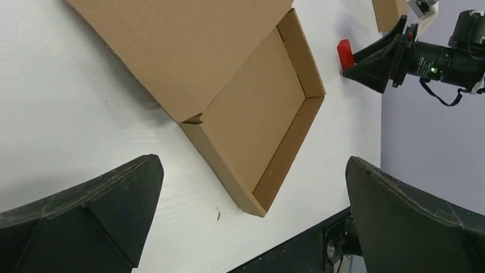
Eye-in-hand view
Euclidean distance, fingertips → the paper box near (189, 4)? Estimated at 16.4 centimetres.
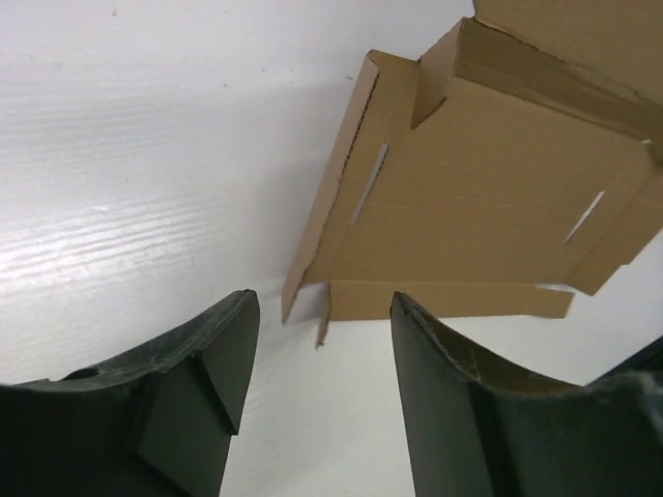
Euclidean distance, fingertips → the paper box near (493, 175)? Estimated at 15.9 centimetres.
